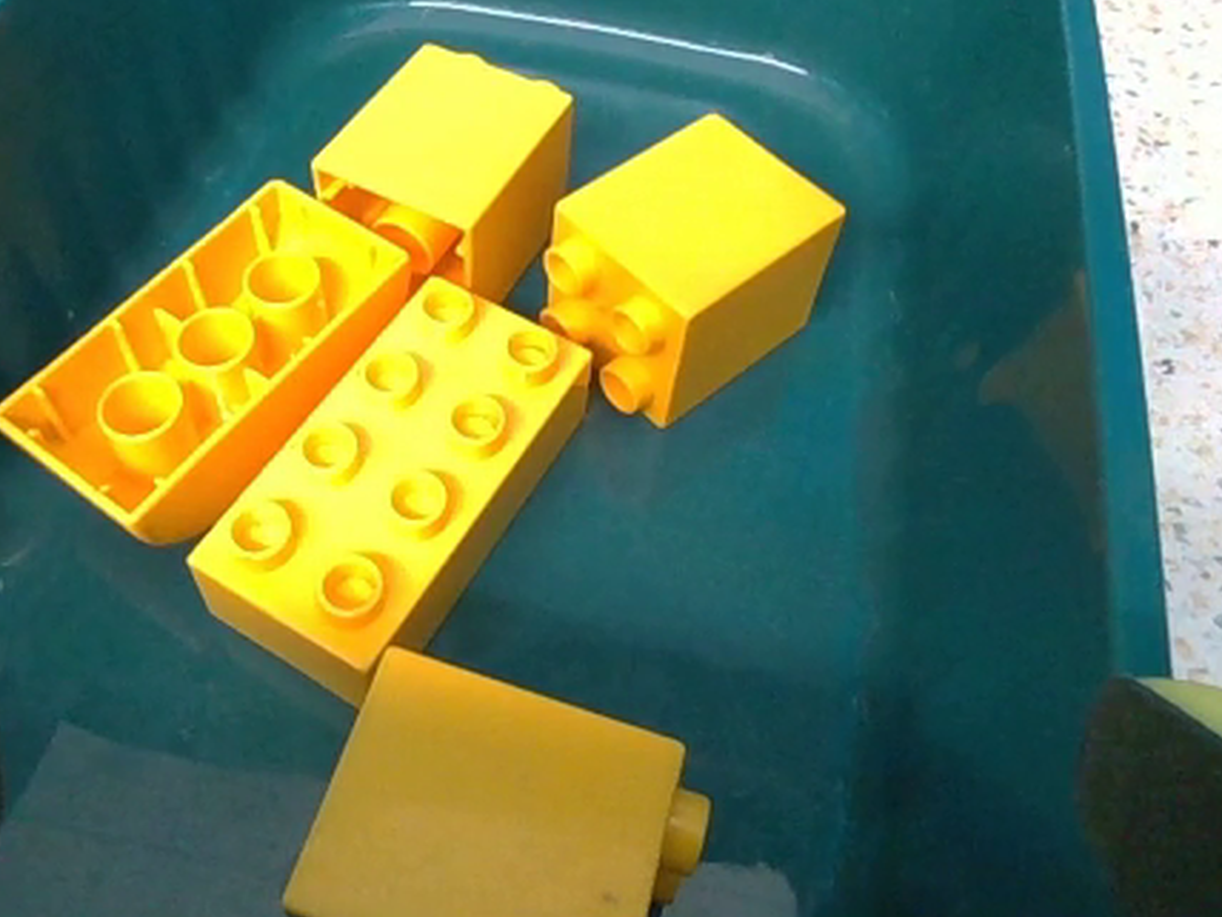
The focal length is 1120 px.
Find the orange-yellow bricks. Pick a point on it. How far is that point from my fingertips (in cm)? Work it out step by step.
Where the fingertips would meet: at (534, 741), depth ≈ 9.3 cm
Orange-yellow bricks: at (395, 478), depth ≈ 16.4 cm
Ahead = object depth − fingertip depth = 16.4 − 9.3 = 7.1 cm
Right of the fingertips ≈ -1.9 cm
Down from the fingertips ≈ -1.2 cm
Distance = √(ahead² + right² + down²) = √(7.1² + (-1.9)² + (-1.2)²) = 7.4 cm
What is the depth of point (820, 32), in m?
0.254
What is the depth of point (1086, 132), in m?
0.157
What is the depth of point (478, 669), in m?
0.168
